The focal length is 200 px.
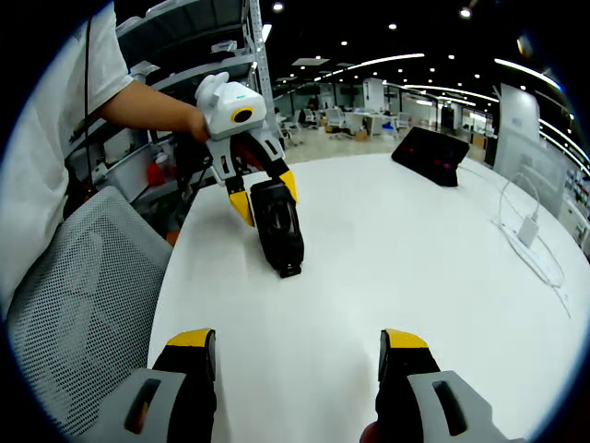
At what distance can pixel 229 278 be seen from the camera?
22.4 cm

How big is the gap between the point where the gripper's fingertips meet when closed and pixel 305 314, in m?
0.048

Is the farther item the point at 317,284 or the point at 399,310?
the point at 317,284

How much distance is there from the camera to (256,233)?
0.297m

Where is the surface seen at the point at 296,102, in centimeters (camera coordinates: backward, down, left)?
(-474.6, -378.9, 5.5)

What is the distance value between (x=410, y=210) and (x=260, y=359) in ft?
0.982

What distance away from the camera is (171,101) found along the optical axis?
0.718 ft

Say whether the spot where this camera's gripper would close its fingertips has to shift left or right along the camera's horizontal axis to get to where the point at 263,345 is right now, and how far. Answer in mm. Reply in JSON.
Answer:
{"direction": "left", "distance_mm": 35}

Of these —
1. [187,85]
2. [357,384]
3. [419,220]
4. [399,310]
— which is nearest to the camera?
[357,384]

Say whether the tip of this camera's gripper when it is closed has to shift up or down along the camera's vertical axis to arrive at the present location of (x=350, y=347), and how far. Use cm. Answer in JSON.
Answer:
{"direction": "down", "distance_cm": 3.3}

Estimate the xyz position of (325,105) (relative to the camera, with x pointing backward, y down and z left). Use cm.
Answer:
(-476.9, -372.8, -80.5)

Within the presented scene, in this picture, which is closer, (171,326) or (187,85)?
(171,326)

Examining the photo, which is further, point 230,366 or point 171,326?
point 171,326

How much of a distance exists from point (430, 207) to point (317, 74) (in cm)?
603.3

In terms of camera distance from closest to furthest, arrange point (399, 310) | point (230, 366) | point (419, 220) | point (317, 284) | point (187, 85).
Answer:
1. point (230, 366)
2. point (399, 310)
3. point (317, 284)
4. point (419, 220)
5. point (187, 85)

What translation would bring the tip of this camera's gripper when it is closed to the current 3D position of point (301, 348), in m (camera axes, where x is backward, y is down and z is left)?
(-0.018, 0.035, 0.001)

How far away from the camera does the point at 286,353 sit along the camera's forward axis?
14.1 centimetres

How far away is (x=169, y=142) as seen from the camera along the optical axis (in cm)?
86.1

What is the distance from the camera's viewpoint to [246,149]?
0.854 ft

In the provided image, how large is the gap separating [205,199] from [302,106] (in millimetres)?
5688

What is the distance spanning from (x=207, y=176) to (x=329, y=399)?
1.095 meters

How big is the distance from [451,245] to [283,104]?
591.1cm

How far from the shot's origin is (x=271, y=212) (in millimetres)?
202

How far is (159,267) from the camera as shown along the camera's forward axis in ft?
0.859

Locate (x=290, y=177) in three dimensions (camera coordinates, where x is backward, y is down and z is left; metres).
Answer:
(-0.259, -0.076, 0.010)

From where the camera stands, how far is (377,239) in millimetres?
241

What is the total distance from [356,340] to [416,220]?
0.209 metres
